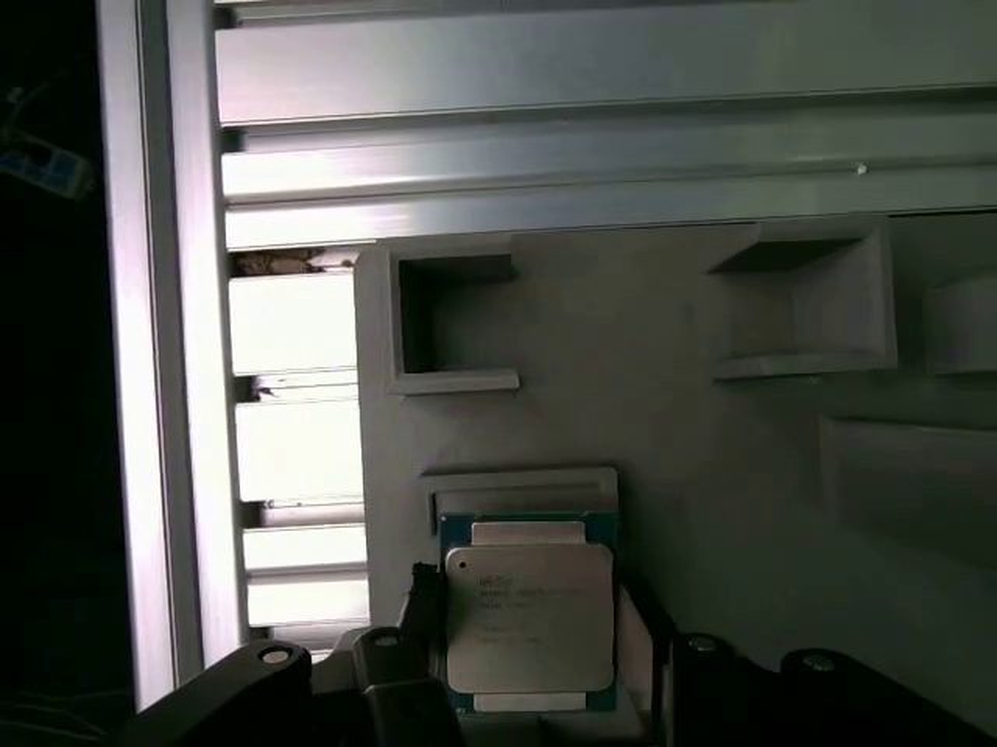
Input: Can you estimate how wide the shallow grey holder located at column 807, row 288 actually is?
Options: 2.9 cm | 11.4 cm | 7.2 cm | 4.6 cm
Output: 4.6 cm
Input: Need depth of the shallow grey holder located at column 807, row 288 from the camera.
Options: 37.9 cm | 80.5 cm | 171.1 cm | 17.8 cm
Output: 17.8 cm
